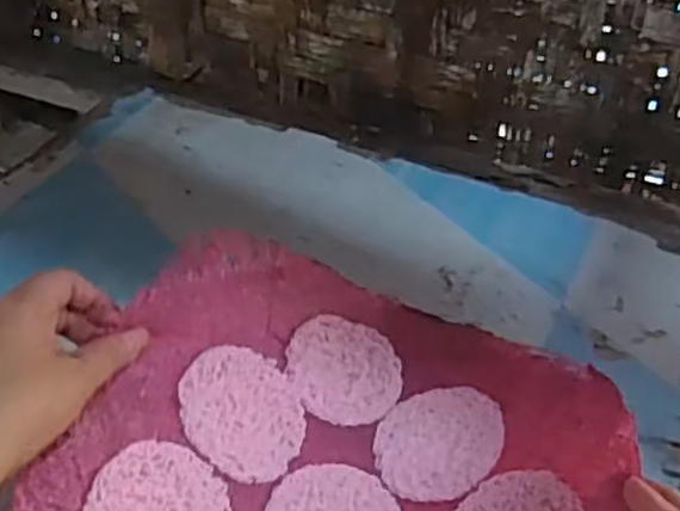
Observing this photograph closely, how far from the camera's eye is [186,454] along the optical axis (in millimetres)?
444

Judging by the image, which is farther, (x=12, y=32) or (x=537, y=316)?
(x=12, y=32)

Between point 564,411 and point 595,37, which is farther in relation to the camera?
point 595,37

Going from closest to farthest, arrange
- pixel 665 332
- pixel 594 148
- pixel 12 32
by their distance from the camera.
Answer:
pixel 665 332 < pixel 594 148 < pixel 12 32

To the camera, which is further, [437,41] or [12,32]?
[12,32]

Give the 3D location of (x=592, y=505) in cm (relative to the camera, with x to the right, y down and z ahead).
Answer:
(12.6, 12.4, 41.3)

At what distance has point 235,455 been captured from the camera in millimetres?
461

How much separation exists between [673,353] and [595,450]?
20.0 cm

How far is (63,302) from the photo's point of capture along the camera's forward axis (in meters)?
0.429

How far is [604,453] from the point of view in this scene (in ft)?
1.396

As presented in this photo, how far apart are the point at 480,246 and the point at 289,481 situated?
289 millimetres

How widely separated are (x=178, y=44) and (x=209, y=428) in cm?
71.3

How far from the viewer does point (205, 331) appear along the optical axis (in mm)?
489

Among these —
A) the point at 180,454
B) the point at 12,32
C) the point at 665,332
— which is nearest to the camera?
the point at 180,454

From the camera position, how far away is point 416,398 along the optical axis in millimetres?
530

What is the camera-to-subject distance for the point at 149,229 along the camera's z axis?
2.286 feet

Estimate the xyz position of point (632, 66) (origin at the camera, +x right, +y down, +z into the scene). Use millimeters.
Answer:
(297, -192, 844)

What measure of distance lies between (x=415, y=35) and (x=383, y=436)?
539mm

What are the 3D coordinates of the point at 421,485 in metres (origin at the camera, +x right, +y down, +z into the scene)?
(0.046, 0.130, 0.477)

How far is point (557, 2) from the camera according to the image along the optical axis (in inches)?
32.51

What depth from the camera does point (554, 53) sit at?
867mm

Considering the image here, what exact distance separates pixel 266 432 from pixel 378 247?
243 mm

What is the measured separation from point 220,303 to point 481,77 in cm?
52.6
